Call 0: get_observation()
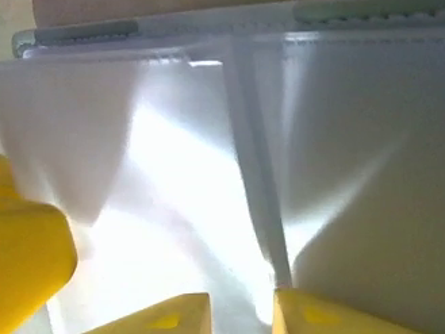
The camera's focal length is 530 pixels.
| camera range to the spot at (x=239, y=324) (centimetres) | 10.8 |
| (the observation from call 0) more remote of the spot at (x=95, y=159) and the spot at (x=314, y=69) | spot at (x=95, y=159) |
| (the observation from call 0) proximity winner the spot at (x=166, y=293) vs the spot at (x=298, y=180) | spot at (x=298, y=180) |
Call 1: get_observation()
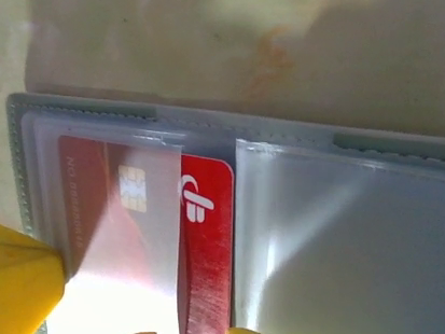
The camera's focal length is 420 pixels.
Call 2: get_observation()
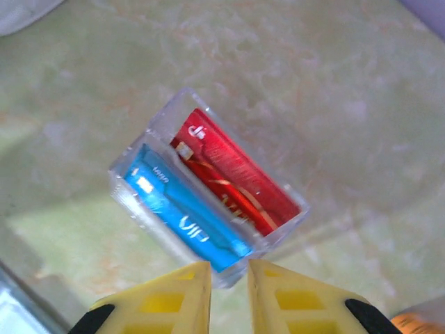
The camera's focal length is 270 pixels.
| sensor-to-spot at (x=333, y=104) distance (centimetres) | 23.4 |
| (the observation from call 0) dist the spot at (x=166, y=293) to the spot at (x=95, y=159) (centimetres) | 3.5 |
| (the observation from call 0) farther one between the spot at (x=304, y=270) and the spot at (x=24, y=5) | spot at (x=24, y=5) |
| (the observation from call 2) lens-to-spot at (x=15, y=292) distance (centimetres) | 18.6 |
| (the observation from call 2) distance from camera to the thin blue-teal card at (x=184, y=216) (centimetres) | 17.4 |
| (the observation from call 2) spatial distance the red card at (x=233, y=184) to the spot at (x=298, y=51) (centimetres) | 14.9 |
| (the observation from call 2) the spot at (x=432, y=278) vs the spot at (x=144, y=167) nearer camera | spot at (x=144, y=167) |
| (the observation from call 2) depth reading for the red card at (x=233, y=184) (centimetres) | 16.1 |
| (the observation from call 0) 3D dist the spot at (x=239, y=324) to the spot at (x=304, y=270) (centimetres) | 2.6 |
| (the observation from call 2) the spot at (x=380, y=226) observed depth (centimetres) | 22.3 |
